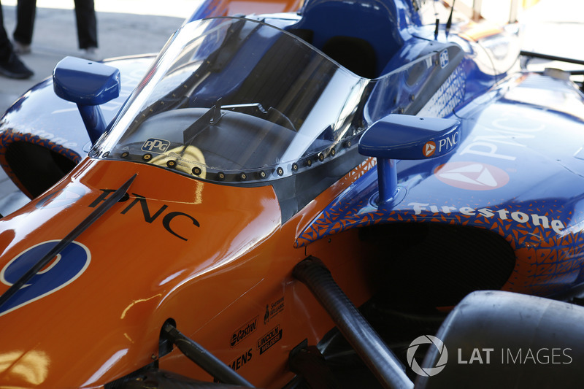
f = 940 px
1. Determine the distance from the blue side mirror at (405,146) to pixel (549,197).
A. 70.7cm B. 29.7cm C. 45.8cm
C
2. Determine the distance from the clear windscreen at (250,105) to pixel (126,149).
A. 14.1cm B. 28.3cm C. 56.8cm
B
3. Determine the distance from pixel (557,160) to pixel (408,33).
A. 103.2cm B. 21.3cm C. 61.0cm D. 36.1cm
C
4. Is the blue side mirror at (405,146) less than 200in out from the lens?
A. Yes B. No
A
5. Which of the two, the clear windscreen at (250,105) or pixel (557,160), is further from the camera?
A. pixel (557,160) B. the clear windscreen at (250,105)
A
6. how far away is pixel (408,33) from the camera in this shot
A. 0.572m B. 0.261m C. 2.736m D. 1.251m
C
